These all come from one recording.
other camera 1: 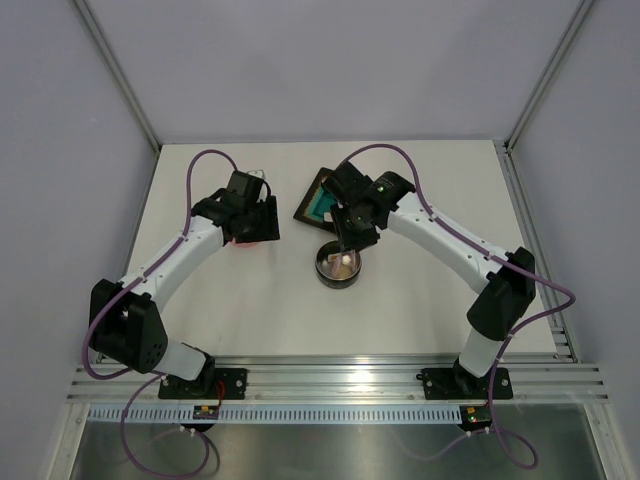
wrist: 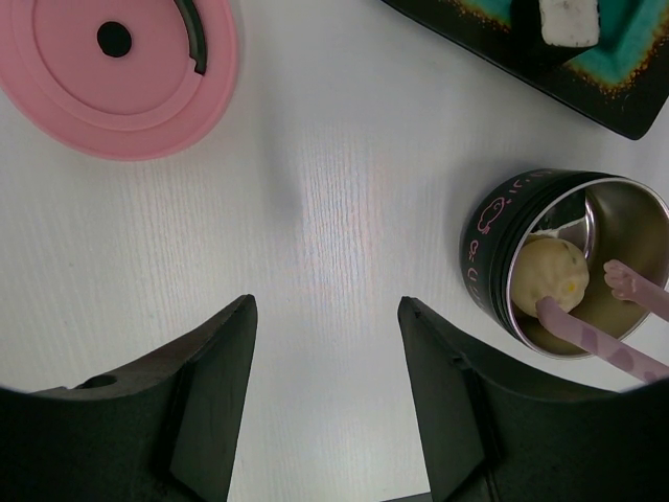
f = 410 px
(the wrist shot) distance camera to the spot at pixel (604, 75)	263 mm
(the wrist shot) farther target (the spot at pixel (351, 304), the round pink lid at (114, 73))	The spot at pixel (351, 304)
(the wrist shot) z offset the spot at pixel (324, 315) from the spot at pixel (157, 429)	224 mm
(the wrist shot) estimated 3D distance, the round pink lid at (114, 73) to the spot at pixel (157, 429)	210 mm
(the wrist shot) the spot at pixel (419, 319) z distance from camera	124 mm
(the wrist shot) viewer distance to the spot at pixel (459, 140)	273 mm
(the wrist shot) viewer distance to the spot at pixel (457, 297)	307 mm
